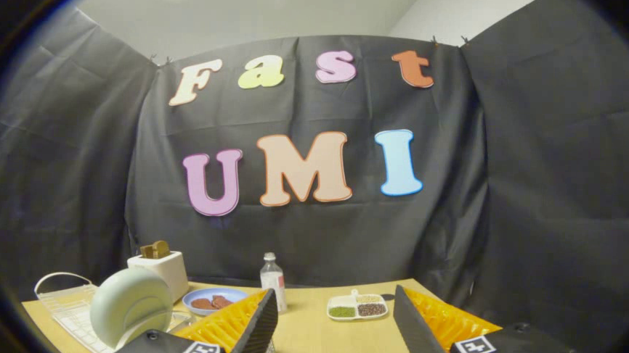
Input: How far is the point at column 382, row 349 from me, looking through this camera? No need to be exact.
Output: approximately 31 centimeters
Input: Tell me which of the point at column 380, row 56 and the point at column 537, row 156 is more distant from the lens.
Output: the point at column 380, row 56
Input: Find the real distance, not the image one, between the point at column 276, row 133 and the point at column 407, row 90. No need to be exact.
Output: approximately 64 centimeters
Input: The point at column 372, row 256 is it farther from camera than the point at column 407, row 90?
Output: no
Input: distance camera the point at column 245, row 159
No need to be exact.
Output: approximately 98 centimeters
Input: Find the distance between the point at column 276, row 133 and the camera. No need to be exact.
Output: approximately 100 centimeters
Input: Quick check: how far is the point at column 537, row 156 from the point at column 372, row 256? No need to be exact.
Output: approximately 76 centimeters
